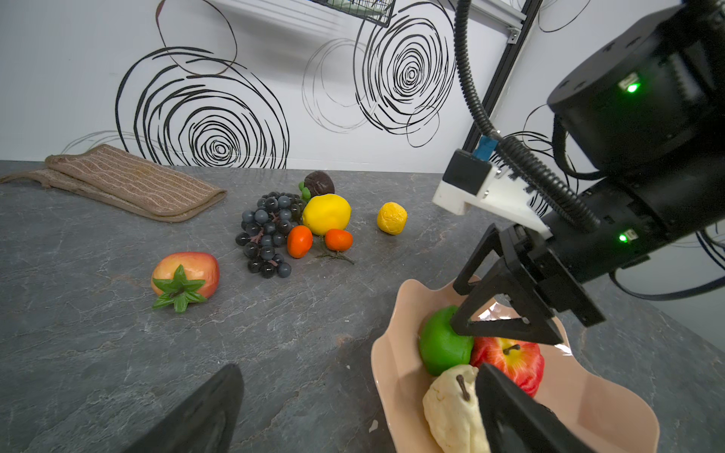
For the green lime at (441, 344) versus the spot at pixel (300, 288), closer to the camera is the green lime at (441, 344).
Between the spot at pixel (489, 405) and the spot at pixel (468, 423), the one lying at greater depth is the spot at pixel (468, 423).
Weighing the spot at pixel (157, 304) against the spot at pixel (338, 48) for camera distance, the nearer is the spot at pixel (157, 304).
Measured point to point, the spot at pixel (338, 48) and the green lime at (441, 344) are 59.8 centimeters apart.
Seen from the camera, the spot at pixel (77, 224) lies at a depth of 32.9 centimeters.
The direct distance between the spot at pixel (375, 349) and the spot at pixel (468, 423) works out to 8.4 centimeters.
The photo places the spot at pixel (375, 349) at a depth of 21.1 centimeters.
